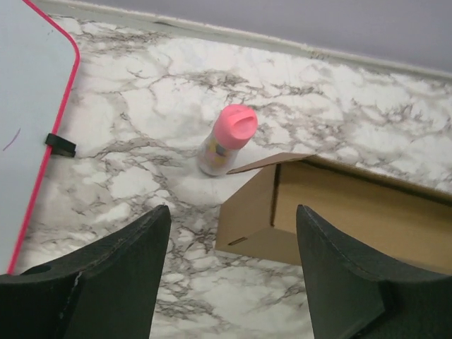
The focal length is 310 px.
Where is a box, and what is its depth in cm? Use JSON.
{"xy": [436, 229], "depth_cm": 28.2}
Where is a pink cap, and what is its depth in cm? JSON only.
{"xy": [234, 128], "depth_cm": 31.4}
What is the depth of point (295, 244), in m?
0.28
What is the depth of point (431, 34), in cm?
59.2
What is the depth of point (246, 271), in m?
0.40
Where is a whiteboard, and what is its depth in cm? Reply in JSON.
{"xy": [12, 58], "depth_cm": 31.1}
